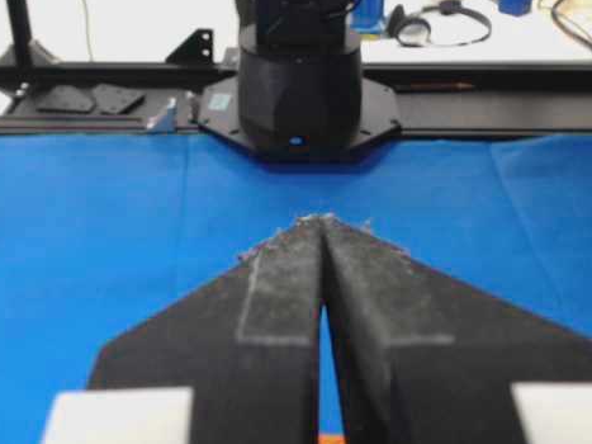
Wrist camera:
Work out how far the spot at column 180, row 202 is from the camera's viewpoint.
68.0 cm.
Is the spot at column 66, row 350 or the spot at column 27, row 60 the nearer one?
The spot at column 66, row 350 is nearer.
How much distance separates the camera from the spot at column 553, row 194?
Depth: 71.2 cm.
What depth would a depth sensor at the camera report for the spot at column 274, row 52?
Close to 68.9 cm.
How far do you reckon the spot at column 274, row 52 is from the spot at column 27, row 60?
Roughly 34.1 cm in a straight line.
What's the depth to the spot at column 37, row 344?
52.8 cm or so.
